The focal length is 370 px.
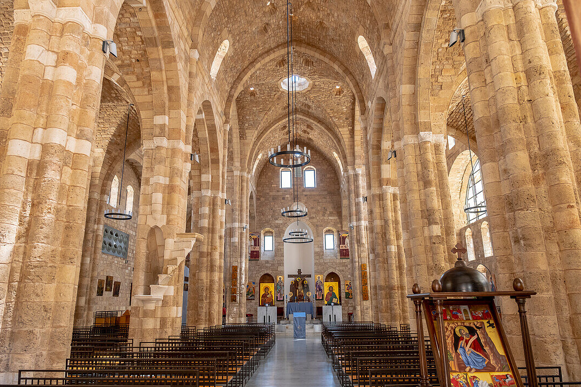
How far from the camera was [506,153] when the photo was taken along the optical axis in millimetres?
5319

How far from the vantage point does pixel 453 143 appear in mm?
21594

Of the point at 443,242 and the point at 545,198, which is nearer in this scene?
the point at 545,198

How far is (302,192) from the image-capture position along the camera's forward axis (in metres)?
30.9

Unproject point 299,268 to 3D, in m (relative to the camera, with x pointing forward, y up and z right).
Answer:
(31.12, -6.29, 0.74)

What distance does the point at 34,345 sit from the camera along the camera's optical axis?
494cm

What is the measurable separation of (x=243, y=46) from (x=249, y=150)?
8354 mm

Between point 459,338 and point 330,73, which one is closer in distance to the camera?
point 459,338

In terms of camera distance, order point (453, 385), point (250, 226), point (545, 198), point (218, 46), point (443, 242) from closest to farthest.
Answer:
1. point (453, 385)
2. point (545, 198)
3. point (443, 242)
4. point (218, 46)
5. point (250, 226)

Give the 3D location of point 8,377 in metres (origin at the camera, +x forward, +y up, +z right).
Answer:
(4.75, -2.36, -3.60)

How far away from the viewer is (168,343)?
8815 mm

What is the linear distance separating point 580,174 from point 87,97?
743 centimetres

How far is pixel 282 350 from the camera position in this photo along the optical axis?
45.3 feet

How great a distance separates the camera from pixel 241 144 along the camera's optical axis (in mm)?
23757

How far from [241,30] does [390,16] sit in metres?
6.40

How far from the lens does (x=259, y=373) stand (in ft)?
30.1

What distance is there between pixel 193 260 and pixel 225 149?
17.2 ft

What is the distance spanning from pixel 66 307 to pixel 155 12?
7.99 m

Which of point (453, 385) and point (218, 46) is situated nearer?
point (453, 385)

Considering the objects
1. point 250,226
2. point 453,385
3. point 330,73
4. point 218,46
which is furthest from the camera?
point 250,226

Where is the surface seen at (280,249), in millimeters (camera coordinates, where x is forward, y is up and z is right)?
(30092, -4504, -818)

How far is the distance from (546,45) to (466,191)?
57.3ft

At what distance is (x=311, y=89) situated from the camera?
2211 cm
